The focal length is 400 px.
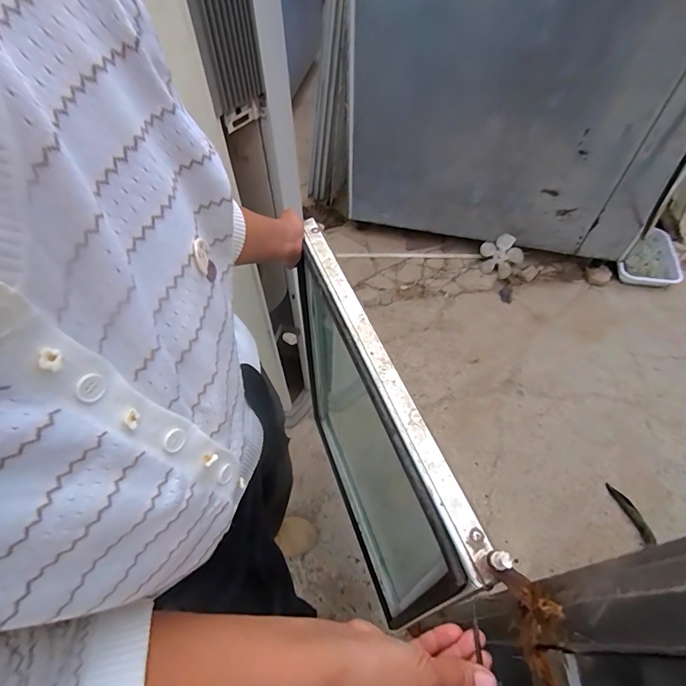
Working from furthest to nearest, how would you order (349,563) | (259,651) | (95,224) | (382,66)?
(382,66), (349,563), (259,651), (95,224)

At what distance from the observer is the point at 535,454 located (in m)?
1.296

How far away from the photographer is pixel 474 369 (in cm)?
148.4

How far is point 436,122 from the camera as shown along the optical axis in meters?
1.599

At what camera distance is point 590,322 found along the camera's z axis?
1637mm

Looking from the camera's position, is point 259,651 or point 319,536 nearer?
point 259,651

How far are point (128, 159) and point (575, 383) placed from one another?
1.584 metres

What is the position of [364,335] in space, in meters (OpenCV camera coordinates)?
(0.028, -0.010, 0.540)

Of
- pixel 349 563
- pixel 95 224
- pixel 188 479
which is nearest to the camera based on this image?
pixel 95 224

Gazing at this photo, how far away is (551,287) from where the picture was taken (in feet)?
5.820

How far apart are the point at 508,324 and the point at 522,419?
419 mm

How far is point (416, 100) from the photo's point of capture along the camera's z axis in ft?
5.210

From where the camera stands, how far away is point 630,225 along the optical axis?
1.520m

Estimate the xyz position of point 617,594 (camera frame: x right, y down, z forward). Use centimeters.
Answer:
(17.0, 15.6, 24.8)

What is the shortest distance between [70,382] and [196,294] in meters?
0.087

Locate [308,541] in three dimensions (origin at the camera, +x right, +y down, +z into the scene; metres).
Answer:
(-0.096, 0.545, 1.100)

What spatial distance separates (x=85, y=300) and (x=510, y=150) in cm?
164.5

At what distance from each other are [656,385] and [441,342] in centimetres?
78.1

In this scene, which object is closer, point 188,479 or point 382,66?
point 188,479

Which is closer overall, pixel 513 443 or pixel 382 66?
pixel 513 443

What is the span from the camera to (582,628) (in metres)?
0.278

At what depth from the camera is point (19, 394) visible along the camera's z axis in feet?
0.586

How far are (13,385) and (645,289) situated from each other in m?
2.130
